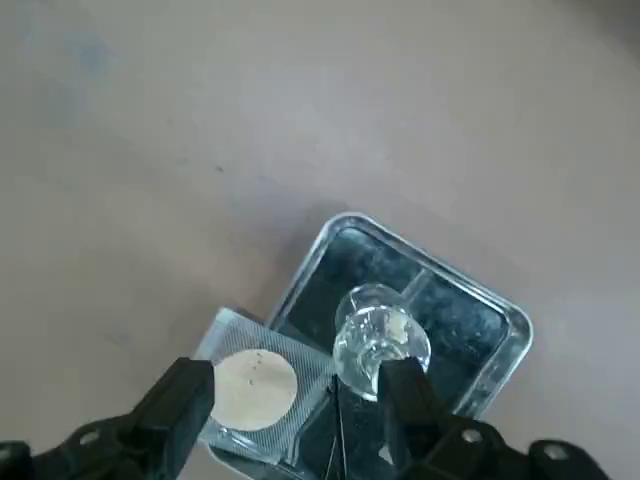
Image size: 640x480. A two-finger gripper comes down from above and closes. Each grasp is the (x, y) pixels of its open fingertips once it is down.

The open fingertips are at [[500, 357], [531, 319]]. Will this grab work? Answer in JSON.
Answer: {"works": false, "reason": "slips"}

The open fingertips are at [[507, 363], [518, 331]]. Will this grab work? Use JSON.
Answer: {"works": false, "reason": "too_narrow"}

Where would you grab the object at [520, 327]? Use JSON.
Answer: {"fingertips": [[492, 332], [539, 344]]}

